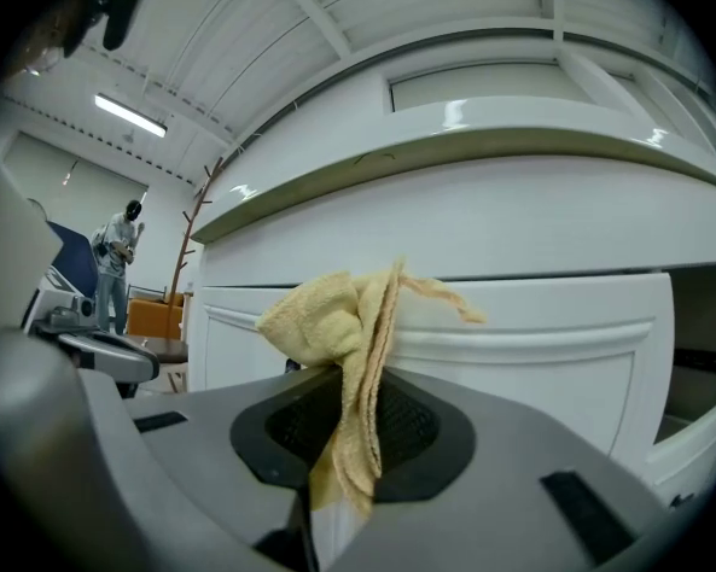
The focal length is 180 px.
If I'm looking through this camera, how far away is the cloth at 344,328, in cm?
About 9.5 centimetres
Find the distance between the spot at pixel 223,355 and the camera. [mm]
About 222 millimetres
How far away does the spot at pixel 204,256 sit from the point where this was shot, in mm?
About 310 millimetres
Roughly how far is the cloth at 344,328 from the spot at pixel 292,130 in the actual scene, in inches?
About 79.4 inches
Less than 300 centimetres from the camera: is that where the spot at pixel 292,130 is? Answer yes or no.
Yes
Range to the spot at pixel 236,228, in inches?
About 9.9 inches
